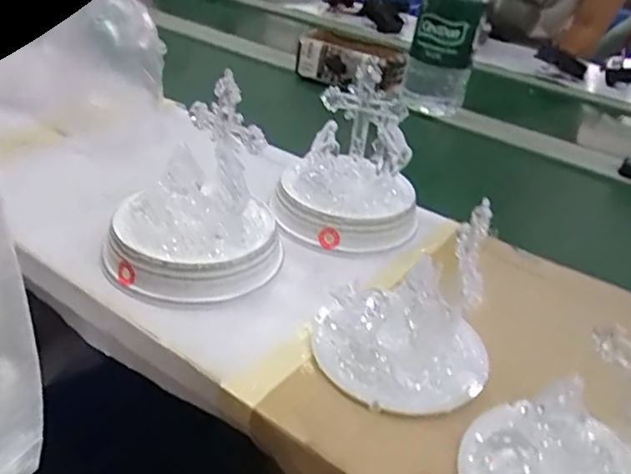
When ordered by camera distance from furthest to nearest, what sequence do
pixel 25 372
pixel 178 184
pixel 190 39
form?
1. pixel 190 39
2. pixel 178 184
3. pixel 25 372

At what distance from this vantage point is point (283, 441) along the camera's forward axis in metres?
0.371

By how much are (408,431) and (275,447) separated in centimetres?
8.7

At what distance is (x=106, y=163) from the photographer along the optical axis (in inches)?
27.05

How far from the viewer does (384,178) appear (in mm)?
606

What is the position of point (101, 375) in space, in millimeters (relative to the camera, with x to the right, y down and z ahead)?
(-212, 137, 571)

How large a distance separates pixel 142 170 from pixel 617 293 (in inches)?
20.69

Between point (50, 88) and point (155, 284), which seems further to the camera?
point (50, 88)

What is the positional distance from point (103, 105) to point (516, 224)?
28.41 inches

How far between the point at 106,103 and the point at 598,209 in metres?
0.681

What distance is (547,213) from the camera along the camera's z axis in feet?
3.105

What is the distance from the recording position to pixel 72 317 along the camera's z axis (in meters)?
0.465

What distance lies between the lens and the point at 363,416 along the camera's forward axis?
0.384 m

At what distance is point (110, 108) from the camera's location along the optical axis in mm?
696

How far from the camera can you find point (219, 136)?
49.3cm

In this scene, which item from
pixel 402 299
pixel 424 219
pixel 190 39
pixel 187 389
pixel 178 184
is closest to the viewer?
pixel 187 389

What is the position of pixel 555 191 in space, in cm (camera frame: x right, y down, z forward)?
(37.0, -7.0, 89.0)

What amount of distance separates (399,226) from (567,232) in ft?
1.603

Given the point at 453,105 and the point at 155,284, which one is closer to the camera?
the point at 155,284

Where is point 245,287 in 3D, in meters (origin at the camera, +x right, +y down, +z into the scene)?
(-0.058, 0.042, 0.477)

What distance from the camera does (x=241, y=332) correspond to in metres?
0.529

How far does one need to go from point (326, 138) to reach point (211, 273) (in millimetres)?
209

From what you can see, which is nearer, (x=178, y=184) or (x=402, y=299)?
(x=402, y=299)
